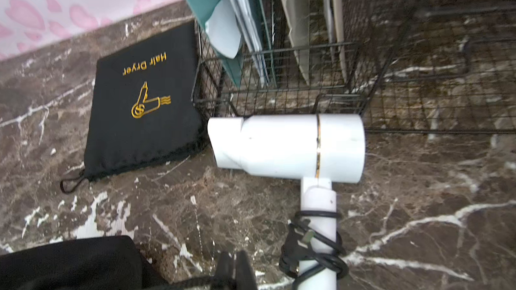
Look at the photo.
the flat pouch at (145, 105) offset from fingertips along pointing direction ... 289 mm
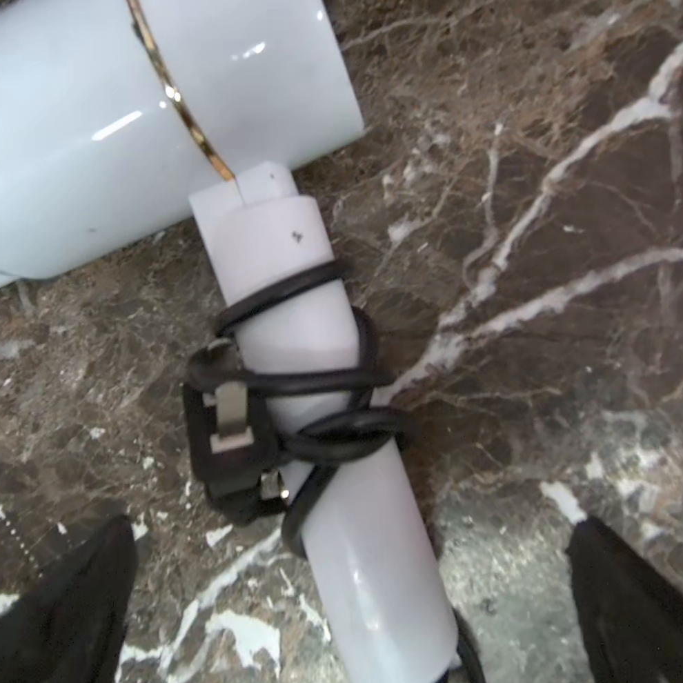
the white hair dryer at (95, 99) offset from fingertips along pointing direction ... 52 mm
